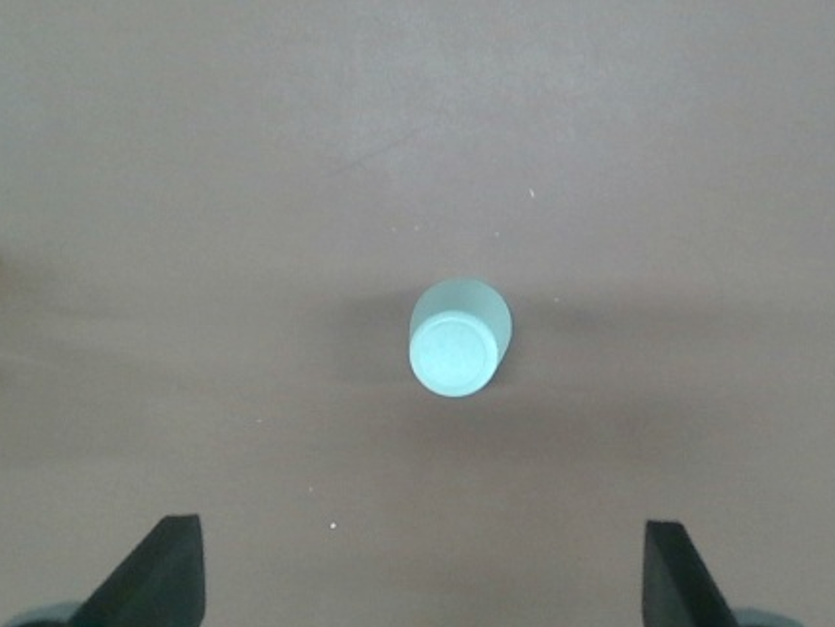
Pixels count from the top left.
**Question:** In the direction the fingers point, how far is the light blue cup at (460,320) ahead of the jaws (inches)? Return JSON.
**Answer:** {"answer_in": 12.3}

